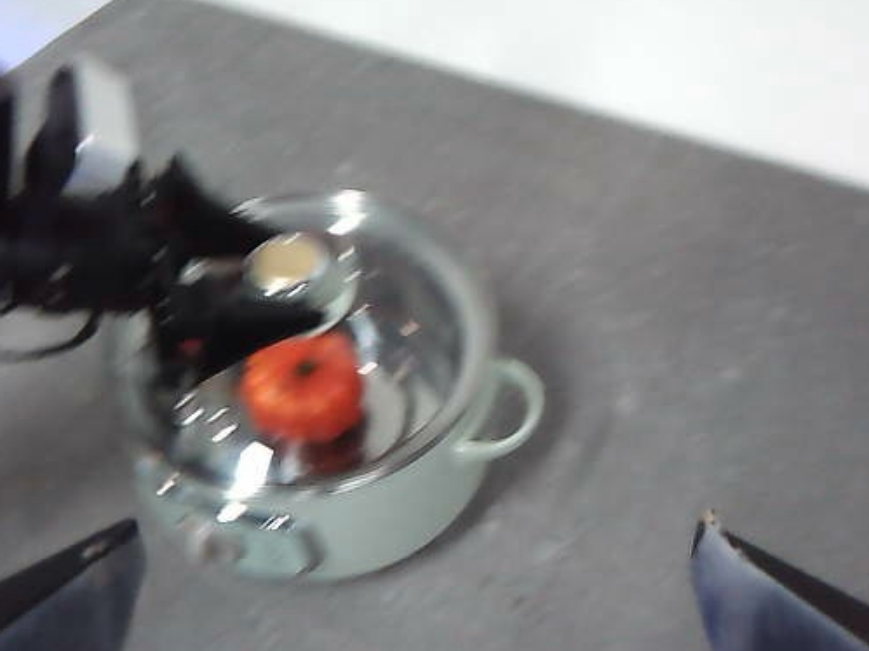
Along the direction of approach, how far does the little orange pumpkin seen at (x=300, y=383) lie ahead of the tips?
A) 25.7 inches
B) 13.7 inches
B
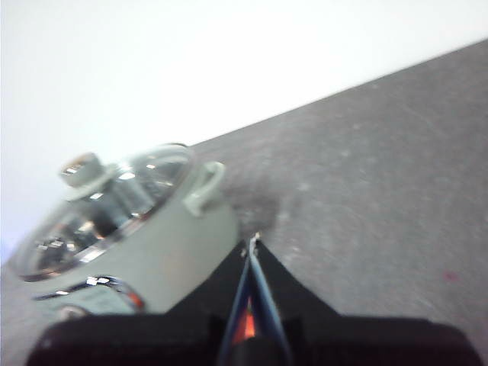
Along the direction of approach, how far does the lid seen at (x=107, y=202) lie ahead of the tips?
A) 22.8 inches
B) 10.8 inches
B
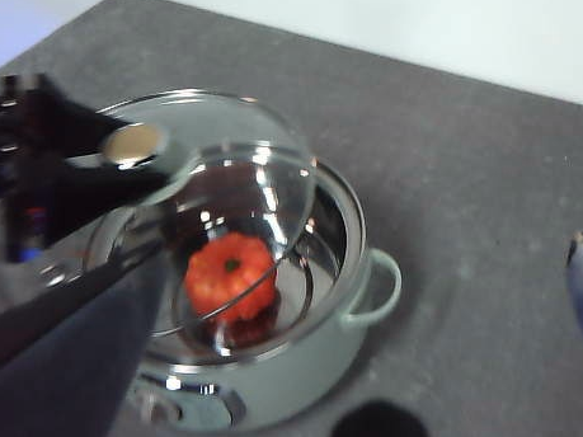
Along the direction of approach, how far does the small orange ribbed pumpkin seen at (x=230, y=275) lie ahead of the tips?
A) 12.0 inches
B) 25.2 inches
A
